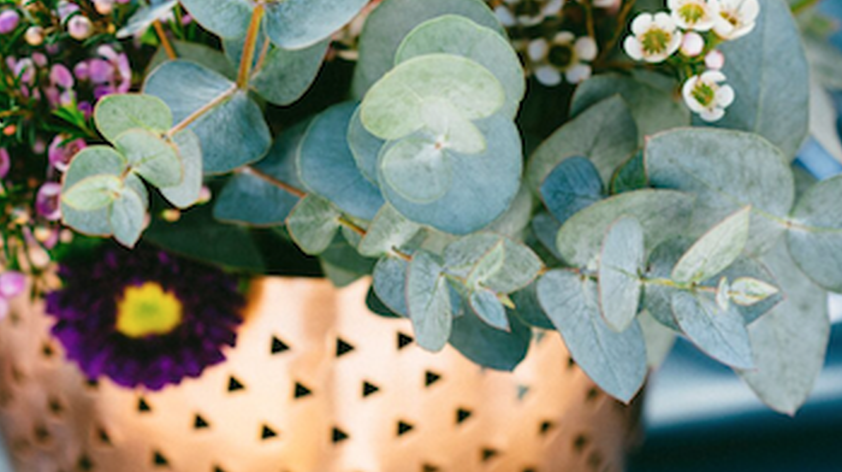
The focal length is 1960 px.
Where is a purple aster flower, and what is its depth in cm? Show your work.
Position in the image: (145, 316)
Edges: (46, 307), (241, 321)
Size in the image = √((241 - 46)² + (321 - 307)²) = 196 px
Real size ≈ 5.5 cm
Distance from the camera = focal length × real size / size in the image = 1960 × 5.5 / 196 = 55.0 cm
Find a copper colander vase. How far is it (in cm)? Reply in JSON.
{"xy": [311, 470], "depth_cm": 56.9}
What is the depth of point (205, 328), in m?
0.546
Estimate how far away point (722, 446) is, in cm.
76.3
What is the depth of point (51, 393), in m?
0.589
